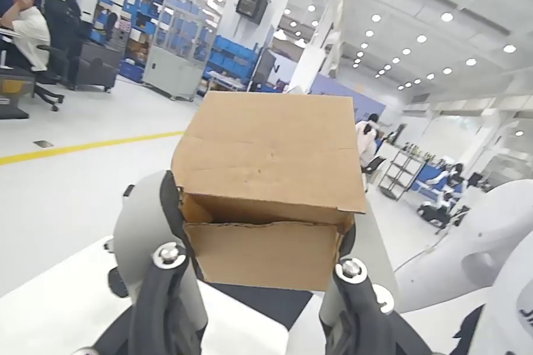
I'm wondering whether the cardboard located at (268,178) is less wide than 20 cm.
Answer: Yes.
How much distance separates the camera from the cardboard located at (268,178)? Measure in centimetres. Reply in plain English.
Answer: 11 cm.
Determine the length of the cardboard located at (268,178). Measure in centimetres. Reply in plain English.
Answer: Around 10 cm, longest side.
